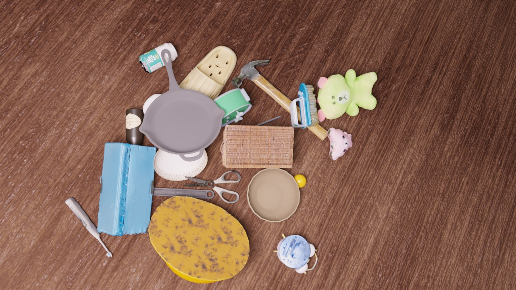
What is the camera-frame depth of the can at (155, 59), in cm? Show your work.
Edge pixels: (141, 66), (175, 48)
True size parallel to the image plane ≈ 10.9 cm
Size in the image = √((175 - 141)² + (66 - 48)²) = 38 px
Focal length ≈ 370 px
Depth = focal length × true size / size in the image = 370 × 10.9 / 38 = 106.1 cm
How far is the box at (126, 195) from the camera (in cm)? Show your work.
Edge pixels: (129, 143), (120, 235)
True size parallel to the image plane ≈ 24.1 cm
Size in the image = √((129 - 120)² + (235 - 143)²) = 92 px
Depth = focal length × true size / size in the image = 370 × 24.1 / 92 = 96.9 cm
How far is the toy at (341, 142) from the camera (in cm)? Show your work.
Edge pixels: (333, 127), (333, 160)
True size parallel to the image plane ≈ 10.1 cm
Size in the image = 160 - 127 = 33 px
Depth = focal length × true size / size in the image = 370 × 10.1 / 33 = 113.2 cm
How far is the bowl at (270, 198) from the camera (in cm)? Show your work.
Edge pixels: (273, 168), (273, 222)
True size parallel to the image plane ≈ 15.3 cm
Size in the image = 222 - 168 = 54 px
Depth = focal length × true size / size in the image = 370 × 15.3 / 54 = 104.8 cm
